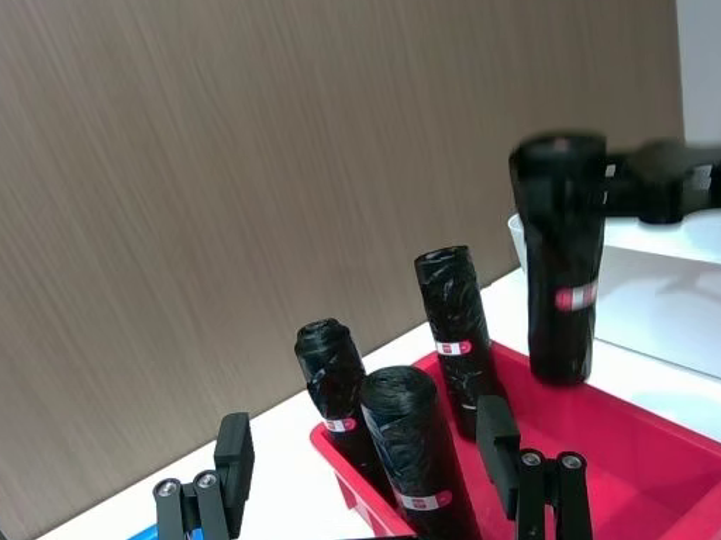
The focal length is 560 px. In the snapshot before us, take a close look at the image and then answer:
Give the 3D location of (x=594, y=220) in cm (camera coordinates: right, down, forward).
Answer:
(12.6, -2.7, 30.2)

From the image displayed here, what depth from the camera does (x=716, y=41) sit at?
0.75m

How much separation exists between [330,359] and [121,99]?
298mm

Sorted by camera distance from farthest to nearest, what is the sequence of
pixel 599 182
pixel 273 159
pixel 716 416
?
1. pixel 273 159
2. pixel 716 416
3. pixel 599 182

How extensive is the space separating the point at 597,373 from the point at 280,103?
1.286ft

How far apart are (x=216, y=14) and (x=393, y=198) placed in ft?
0.87

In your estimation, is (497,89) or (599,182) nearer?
(599,182)

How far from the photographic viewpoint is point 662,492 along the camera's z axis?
0.37 meters

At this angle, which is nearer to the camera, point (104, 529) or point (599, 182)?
point (599, 182)

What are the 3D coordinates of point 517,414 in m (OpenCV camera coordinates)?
(0.132, 0.121, 0.478)

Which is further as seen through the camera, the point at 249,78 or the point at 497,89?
the point at 497,89

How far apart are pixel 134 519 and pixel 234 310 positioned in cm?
20.9

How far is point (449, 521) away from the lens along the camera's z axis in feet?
1.05

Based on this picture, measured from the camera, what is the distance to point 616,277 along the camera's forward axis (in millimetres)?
490

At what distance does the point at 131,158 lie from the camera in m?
0.49

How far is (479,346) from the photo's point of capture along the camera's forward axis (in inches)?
17.66

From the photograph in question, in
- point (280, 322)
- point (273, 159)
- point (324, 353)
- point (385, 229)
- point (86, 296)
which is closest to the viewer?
point (324, 353)

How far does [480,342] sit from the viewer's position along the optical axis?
45.0 centimetres

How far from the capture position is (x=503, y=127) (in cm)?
67.5

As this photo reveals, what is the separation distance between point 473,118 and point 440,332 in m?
0.32

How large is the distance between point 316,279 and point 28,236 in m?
0.28

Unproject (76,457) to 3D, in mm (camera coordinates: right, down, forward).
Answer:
(-264, 175, 514)

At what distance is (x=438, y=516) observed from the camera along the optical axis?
0.32 m
